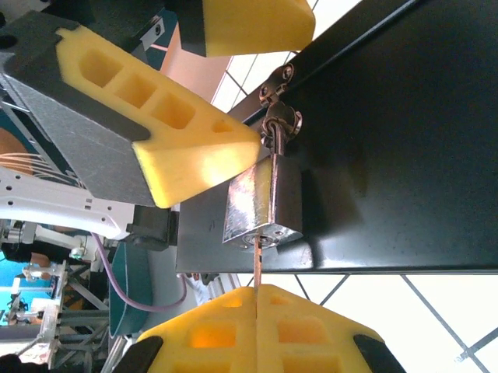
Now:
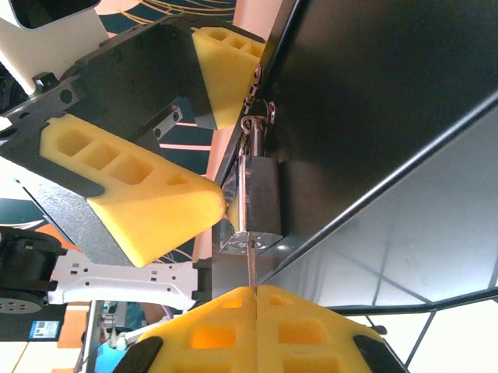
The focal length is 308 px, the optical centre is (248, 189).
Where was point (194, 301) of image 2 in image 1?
[127, 234]
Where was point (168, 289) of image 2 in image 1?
[102, 219]
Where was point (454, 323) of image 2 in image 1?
[363, 286]
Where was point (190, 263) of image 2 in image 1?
hidden
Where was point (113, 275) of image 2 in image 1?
[41, 199]
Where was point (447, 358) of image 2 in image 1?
[351, 310]
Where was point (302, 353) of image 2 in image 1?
on the gripper
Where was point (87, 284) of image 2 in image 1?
[10, 203]
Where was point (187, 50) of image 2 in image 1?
out of view
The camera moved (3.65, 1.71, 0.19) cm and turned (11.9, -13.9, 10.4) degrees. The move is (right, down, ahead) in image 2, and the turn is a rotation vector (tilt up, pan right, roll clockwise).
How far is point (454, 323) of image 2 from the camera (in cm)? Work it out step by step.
Match in image 1: (363, 286)
Lens distortion: small
Corrected for the turn = (363, 286) rotated by (-11.9, 13.9, -10.4) degrees = (503, 347)
Disparity in x = 503 - 454 = 49 px
Pixels from centre = 503 - 248 = 255 px
Depth = (focal length · move right - pixels from centre · move ahead) / disparity = (308 · 3.65 - 255 · 0.19) / 49 = (1124.2 - 48.45) / 49 = 1075.75 / 49 = 22.0 cm
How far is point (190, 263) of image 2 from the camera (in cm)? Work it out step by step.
Match in image 1: hidden, so can't triangulate
Depth ≈ 47.9 cm
